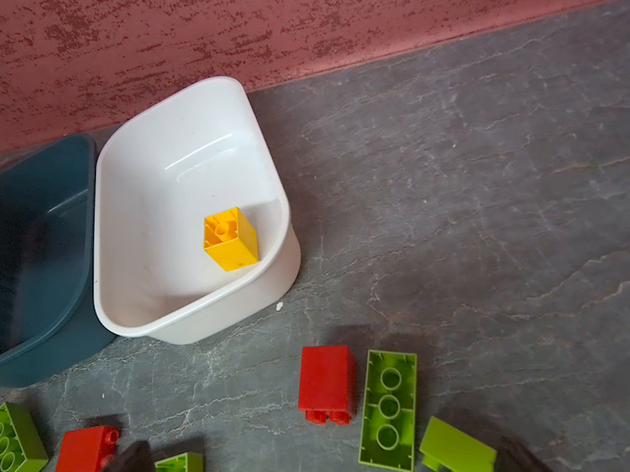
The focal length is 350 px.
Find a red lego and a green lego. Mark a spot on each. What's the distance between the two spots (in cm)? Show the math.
Red lego: at (329, 369), depth ~ 22.5 cm
Green lego: at (390, 373), depth ~ 22.7 cm
Gap across the image ~ 4.1 cm
Depth gap = 22.7 - 22.5 = 0.2 cm
Straight-line distance = sqrt(gap across the image**2 + depth gap**2) = sqrt(4.1**2 + 0.2**2) = 4.1 cm
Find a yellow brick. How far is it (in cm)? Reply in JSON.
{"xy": [229, 232], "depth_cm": 28.8}
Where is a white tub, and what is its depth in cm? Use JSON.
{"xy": [185, 163], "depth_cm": 40.2}
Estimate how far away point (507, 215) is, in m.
0.27
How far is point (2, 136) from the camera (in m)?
0.58
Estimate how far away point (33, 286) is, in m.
0.39
